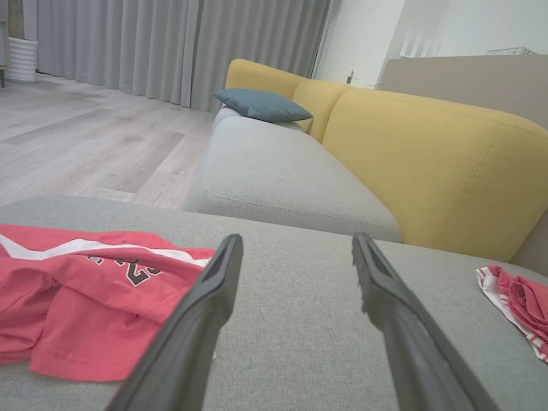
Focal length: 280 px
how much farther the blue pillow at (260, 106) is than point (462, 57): 1.8ft.
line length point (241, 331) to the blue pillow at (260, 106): 5.2ft.
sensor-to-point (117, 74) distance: 10.9ft.
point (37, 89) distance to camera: 8.3ft.
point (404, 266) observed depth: 1.4ft.
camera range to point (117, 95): 10.3ft.
